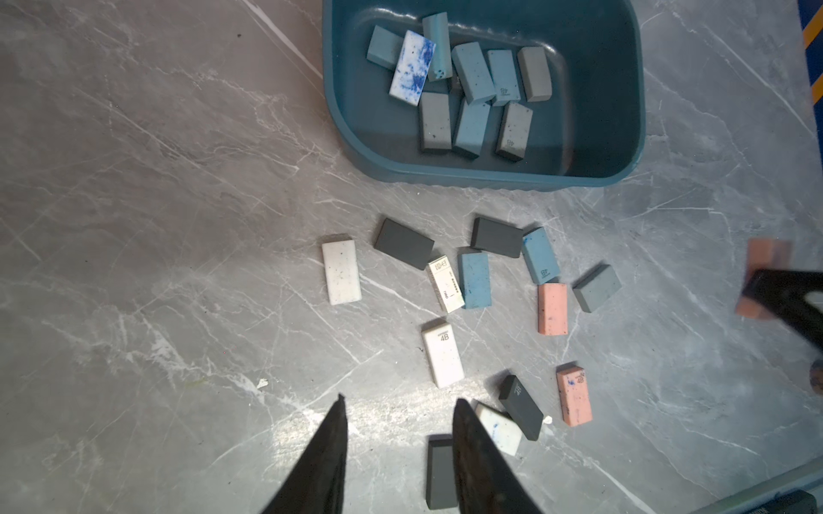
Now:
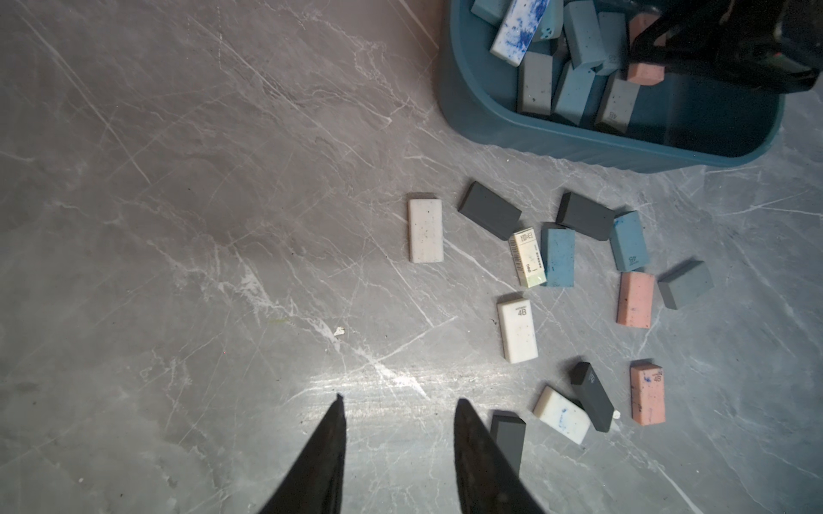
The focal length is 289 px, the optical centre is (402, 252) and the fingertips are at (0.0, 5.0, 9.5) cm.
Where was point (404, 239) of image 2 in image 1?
[322, 282]
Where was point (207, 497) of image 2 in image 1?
out of view
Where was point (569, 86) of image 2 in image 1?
[466, 120]
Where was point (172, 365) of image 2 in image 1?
[79, 447]
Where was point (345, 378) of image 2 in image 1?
[273, 430]
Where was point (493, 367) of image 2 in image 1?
[424, 394]
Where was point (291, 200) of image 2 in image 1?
[200, 258]
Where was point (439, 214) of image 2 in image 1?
[353, 255]
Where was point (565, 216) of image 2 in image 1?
[476, 241]
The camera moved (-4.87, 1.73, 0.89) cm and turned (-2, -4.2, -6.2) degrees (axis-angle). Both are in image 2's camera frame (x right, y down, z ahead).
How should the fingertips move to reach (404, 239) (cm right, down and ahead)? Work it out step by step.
Match in image 1: (322, 282)
Lens distortion: small
Corrected for the turn = (322, 282) rotated by (2, 4.2, 6.2) degrees = (342, 264)
Disparity in x = 342 − 404 = -62 px
Pixels from centre = 342 − 402 = -60 px
Depth = (focal length × move right − pixels from centre × move ahead) / disparity = (289 × (-4.87) − (-60) × 0.89) / (-62) = (-1407.43 − (-53.4)) / (-62) = -1354.03 / (-62) = 21.8 cm
Right of the camera = (x − centre x) × depth / focal length = (404 − 402) × 21.8 / 289 = 0.2 cm
Down from the camera = (y − centre y) × depth / focal length = (239 − 252) × 21.8 / 289 = -1.0 cm
From the fingertips = (right, down, depth) − fingertips = (0.2, -1.0, 21.8) − (0.0, 5.0, 9.5) = (0.2, -6.0, 12.3) cm
If I closed now, would that point be between the fingertips? no
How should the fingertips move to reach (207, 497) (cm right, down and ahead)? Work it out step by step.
Match in image 1: out of view, so can't triangulate
Estimated depth ≈ 19.6 cm
Right of the camera ≈ -13.2 cm
Down from the camera ≈ 15.7 cm
From the fingertips = (right, down, depth) − fingertips = (-13.2, 15.7, 19.6) − (0.0, 5.0, 9.5) = (-13.2, 10.7, 10.1) cm
If I closed now, would that point be between the fingertips? no
